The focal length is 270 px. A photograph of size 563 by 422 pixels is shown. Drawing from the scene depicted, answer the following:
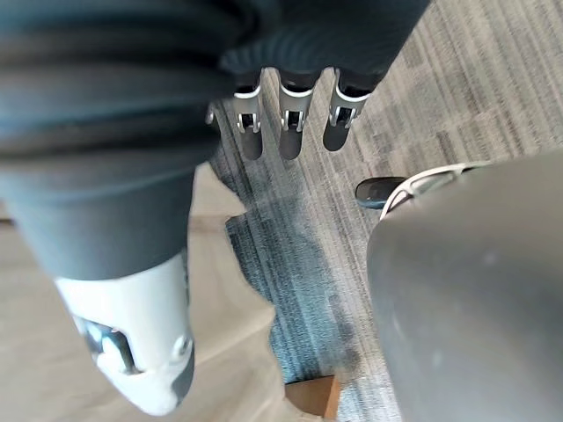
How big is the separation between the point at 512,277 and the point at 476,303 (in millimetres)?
16

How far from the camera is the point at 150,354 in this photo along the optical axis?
75mm

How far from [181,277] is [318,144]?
570 mm

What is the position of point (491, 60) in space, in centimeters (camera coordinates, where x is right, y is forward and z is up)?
(40.5, 48.8, 30.1)

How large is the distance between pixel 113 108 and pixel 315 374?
71.8 cm

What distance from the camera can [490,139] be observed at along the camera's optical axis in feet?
1.656

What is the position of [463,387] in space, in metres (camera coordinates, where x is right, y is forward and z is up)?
(0.073, 0.101, -0.064)

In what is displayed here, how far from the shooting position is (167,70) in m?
0.046

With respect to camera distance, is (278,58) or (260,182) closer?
(278,58)

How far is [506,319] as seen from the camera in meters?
0.092

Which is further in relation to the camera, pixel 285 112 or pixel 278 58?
pixel 285 112

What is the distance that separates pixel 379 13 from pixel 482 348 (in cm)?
11.4

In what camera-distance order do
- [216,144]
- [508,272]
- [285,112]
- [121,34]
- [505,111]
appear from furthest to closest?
[505,111] → [285,112] → [508,272] → [216,144] → [121,34]

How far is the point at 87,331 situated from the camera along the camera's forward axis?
0.227ft

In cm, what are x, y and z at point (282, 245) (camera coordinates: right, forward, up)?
(2.1, 64.2, -5.9)

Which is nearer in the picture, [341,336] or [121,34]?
[121,34]

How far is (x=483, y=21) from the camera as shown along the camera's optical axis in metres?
0.484

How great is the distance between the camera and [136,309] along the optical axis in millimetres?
68

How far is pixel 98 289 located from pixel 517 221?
15.6cm

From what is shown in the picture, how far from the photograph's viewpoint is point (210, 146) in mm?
60

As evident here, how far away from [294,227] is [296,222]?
0.012 meters

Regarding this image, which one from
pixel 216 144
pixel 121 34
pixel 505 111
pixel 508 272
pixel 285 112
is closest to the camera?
pixel 121 34

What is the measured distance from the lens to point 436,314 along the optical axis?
0.401 feet
